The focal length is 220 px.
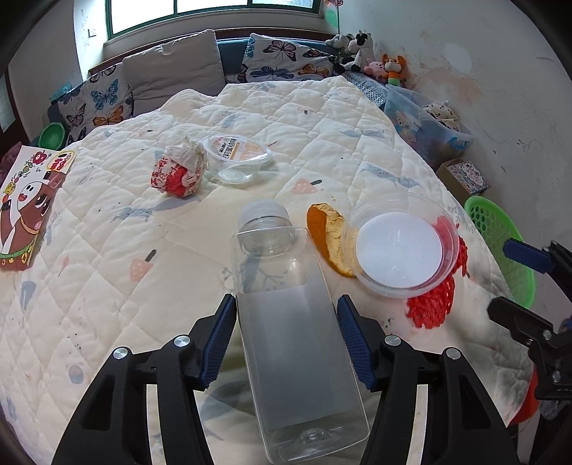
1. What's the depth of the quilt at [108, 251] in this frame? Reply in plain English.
The estimated depth of the quilt at [108, 251] from the camera is 167 millimetres.
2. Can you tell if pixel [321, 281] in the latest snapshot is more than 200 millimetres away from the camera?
No
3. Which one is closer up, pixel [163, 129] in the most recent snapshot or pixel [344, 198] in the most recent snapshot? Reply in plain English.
Of pixel [163, 129] in the most recent snapshot and pixel [344, 198] in the most recent snapshot, nearest the camera position is pixel [344, 198] in the most recent snapshot.
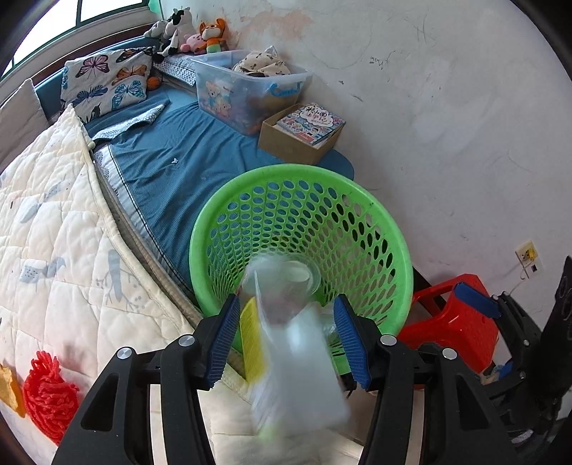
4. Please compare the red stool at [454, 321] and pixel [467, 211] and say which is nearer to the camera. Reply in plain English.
Of the two, the red stool at [454, 321] and pixel [467, 211], the one nearest the camera is the red stool at [454, 321].
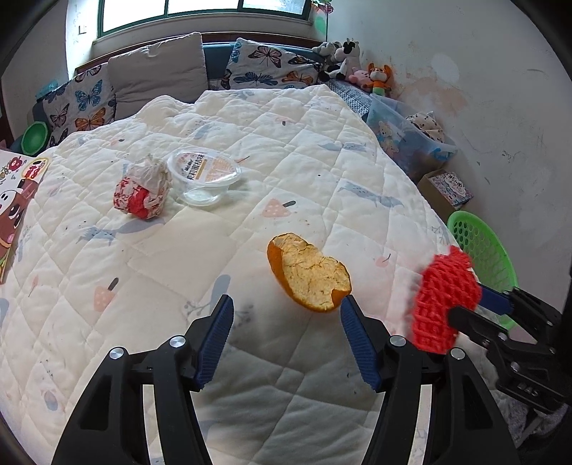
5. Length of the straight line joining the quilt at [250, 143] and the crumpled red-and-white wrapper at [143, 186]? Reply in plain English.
The quilt at [250, 143] and the crumpled red-and-white wrapper at [143, 186] are 166 millimetres apart.
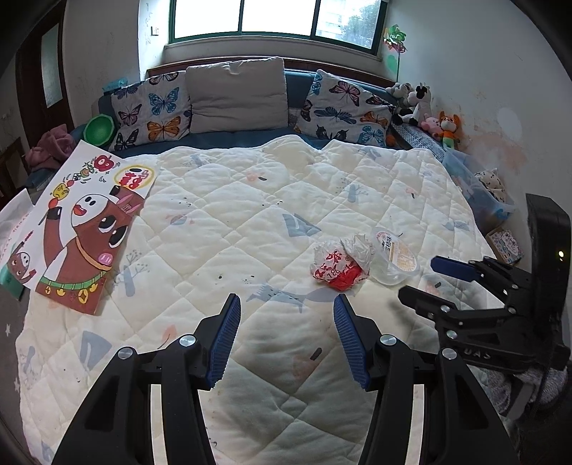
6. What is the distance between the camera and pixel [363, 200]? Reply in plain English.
From the look of it, pixel [363, 200] is 313 millimetres from the camera.
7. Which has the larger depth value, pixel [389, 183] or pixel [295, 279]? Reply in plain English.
Ranking pixel [389, 183] and pixel [295, 279] by depth, the farther comes out as pixel [389, 183].
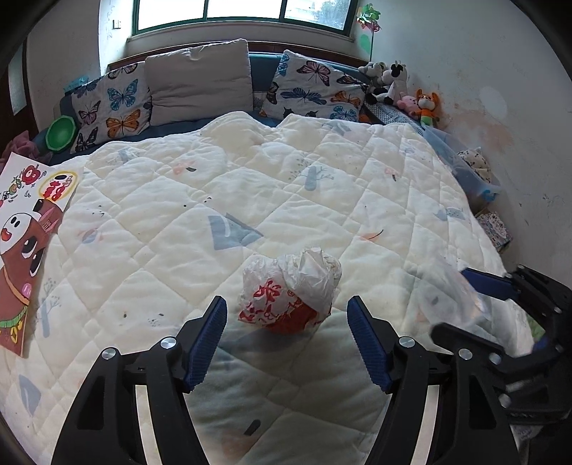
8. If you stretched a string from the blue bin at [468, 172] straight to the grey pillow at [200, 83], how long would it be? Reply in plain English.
The actual distance between the blue bin at [468, 172] and the grey pillow at [200, 83] is close to 1347 millimetres.
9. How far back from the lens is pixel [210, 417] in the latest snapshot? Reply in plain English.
The camera's distance to pixel [210, 417] in the latest snapshot comes out to 97 millimetres.
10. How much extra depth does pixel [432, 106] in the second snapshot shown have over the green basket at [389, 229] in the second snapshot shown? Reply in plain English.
The depth gap between the green basket at [389, 229] in the second snapshot shown and the farther pixel [432, 106] in the second snapshot shown is 194 millimetres.
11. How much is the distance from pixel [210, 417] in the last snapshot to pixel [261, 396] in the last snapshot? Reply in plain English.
Taking depth into account, pixel [210, 417] in the last snapshot and pixel [261, 396] in the last snapshot are 37 millimetres apart.
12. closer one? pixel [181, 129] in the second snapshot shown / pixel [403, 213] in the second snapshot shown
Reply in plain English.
Comparing pixel [181, 129] in the second snapshot shown with pixel [403, 213] in the second snapshot shown, the nearer to the camera is pixel [181, 129] in the second snapshot shown.
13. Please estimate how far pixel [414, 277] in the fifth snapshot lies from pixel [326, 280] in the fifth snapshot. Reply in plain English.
Measured point to point, pixel [414, 277] in the fifth snapshot and pixel [326, 280] in the fifth snapshot are 124 millimetres apart.
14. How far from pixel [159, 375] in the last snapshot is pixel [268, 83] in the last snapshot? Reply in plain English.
Going straight from pixel [268, 83] in the last snapshot to pixel [159, 375] in the last snapshot covers 1418 millimetres.
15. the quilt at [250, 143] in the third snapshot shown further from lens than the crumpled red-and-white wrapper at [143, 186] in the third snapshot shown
Yes
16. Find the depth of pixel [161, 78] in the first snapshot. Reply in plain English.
Pixel [161, 78] in the first snapshot sits 861 millimetres from the camera.
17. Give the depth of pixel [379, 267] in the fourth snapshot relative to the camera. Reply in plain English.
Seen from the camera, pixel [379, 267] in the fourth snapshot lies at a depth of 211 millimetres.
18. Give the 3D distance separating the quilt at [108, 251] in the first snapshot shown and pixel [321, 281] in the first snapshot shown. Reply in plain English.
The segment joining the quilt at [108, 251] in the first snapshot shown and pixel [321, 281] in the first snapshot shown has a length of 204 millimetres.
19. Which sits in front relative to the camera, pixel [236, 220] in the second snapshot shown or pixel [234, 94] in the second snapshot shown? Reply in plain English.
In the comparison between pixel [236, 220] in the second snapshot shown and pixel [234, 94] in the second snapshot shown, the closer to the camera is pixel [236, 220] in the second snapshot shown.
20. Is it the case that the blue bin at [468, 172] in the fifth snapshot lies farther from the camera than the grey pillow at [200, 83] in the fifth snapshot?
No
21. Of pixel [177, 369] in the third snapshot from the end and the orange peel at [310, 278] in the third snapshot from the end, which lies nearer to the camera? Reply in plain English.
Of the two, pixel [177, 369] in the third snapshot from the end and the orange peel at [310, 278] in the third snapshot from the end, the one nearest the camera is pixel [177, 369] in the third snapshot from the end.
